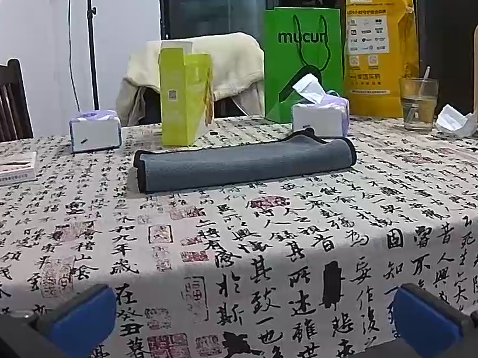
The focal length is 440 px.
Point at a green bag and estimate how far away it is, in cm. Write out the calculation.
Pixel: (303, 60)
Endpoints: (265, 65), (342, 64)
Size in pixels = √((342 - 265)² + (65 - 64)²) = 77 px
Physical size ≈ 18.5 cm
Distance = focal length · physical size / size in pixels = 440 · 18.5 / 77 = 105.7 cm
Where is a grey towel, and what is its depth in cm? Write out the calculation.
Pixel: (244, 162)
Endpoints: (137, 174), (353, 145)
Size in pixels = √((353 - 137)² + (174 - 145)²) = 218 px
Physical size ≈ 29.2 cm
Distance = focal length · physical size / size in pixels = 440 · 29.2 / 218 = 58.9 cm
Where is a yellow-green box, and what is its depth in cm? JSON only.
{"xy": [185, 98], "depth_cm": 76.8}
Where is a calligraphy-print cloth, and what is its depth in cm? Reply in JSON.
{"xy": [317, 235], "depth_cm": 38.9}
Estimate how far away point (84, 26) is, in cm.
192.9
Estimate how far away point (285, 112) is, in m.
1.00
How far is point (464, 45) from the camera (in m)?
0.86
